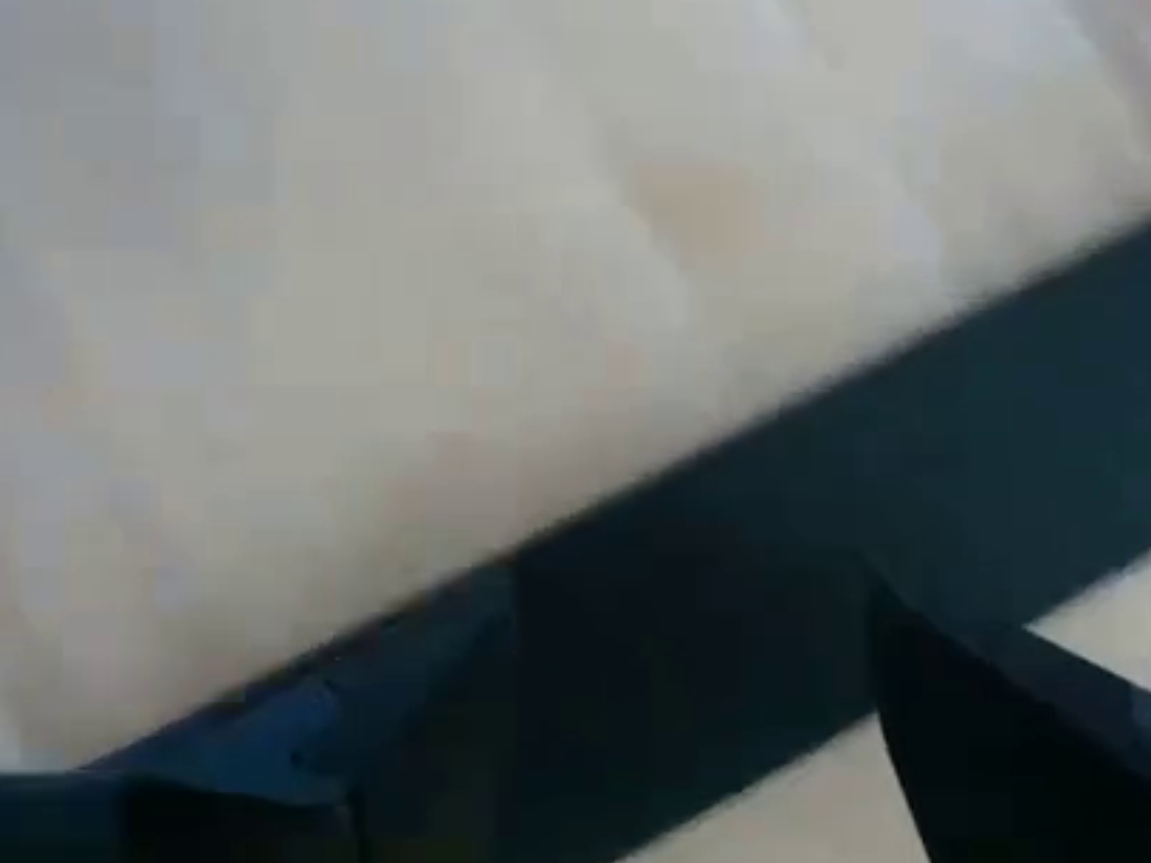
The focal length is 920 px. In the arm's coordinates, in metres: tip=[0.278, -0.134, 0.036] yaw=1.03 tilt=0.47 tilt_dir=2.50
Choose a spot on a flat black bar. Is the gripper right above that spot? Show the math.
Flat black bar: at (1059, 415)
Where the gripper would land: (667, 599)
Error right in the picture: about 0.069 m
Error up in the picture: about 0.030 m
Picture right, in the arm's axes = (cos(yaw), sin(yaw)) = (cos(1.03), sin(1.03)) = (0.515, 0.857)
Picture up, in the arm's axes = (-sin(yaw), cos(yaw)) = (-0.857, 0.515)
Move = error right * picture right + error up * picture up = 0.069 * (0.515, 0.857) + 0.030 * (-0.857, 0.515) = (0.010, 0.075) m
Goal = tip + move = (0.278, -0.134) + (0.010, 0.075) = (0.288, -0.059) m
Length of the move = sqrt(0.010^2 + 0.075^2) = 0.076 m
Lined up (within 0.02 m)? 0.076 >= 0.02, so no
